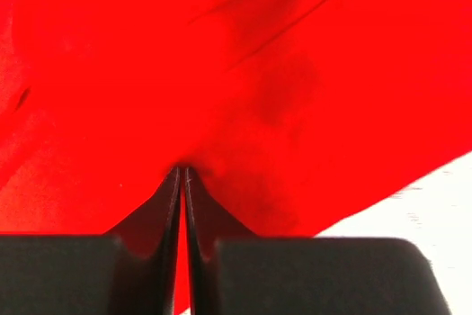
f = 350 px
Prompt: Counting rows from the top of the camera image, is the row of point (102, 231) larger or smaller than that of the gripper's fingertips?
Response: Larger.

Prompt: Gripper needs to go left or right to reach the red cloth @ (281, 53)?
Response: Right.

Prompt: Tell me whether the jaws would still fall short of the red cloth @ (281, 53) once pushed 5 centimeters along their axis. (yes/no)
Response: No.

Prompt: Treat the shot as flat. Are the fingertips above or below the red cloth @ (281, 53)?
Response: Below.

